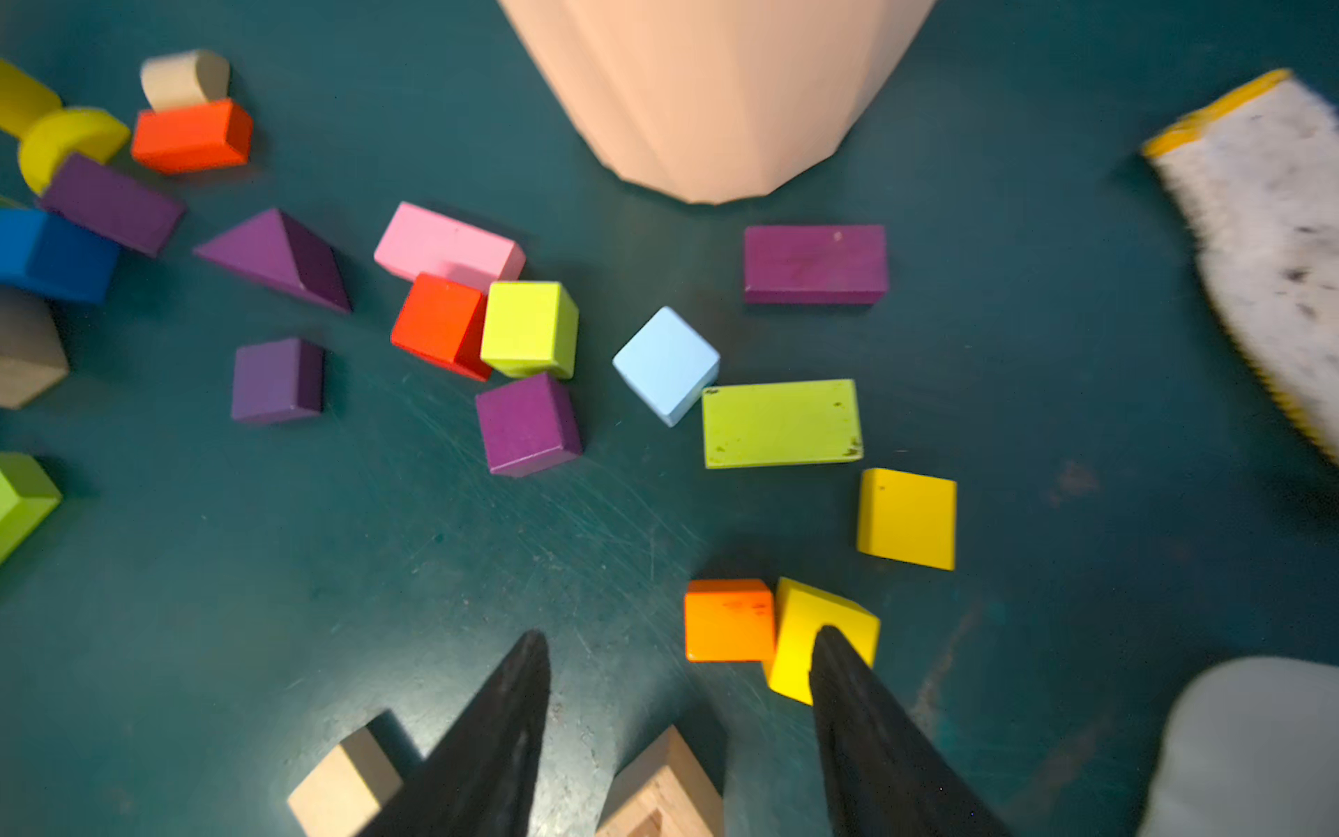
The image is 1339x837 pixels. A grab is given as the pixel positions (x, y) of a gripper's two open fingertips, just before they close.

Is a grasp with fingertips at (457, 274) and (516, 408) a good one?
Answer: No

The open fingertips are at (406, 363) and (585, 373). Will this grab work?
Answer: Yes

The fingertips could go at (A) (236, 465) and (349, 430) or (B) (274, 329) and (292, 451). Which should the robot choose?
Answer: B

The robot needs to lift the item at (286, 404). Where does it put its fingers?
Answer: [[220, 388], [355, 379]]

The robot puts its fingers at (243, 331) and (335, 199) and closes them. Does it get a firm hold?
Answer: Yes

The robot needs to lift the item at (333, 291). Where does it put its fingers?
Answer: [[275, 319], [328, 216]]

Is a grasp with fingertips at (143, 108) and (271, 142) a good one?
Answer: Yes

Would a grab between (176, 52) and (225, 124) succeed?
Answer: No

